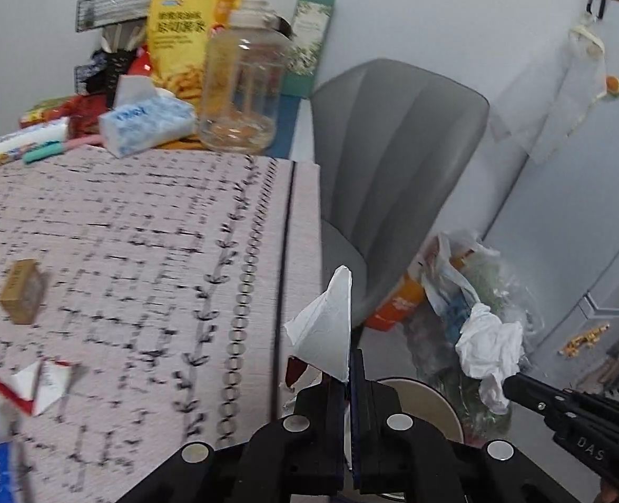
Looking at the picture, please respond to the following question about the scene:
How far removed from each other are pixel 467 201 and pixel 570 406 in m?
1.017

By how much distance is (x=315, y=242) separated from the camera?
32.7cm

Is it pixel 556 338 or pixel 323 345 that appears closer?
pixel 323 345

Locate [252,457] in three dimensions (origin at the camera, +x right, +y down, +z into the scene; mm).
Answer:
(-15, 47, 63)

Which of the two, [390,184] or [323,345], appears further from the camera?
[390,184]

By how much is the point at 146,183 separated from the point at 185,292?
0.190 meters

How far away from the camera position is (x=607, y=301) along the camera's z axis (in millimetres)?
561

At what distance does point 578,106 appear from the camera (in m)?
0.571

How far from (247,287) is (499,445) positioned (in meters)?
0.229

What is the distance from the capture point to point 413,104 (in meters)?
0.659

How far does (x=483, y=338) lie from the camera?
22.2 centimetres

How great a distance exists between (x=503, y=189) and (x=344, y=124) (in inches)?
25.36

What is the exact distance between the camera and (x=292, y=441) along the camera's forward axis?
7.0 cm

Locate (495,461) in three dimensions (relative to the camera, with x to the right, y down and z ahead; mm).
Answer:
(42, 48, 54)

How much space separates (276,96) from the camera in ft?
1.451

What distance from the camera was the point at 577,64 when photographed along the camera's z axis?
0.587m

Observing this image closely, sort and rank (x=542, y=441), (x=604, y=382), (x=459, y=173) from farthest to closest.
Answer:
(x=604, y=382), (x=542, y=441), (x=459, y=173)
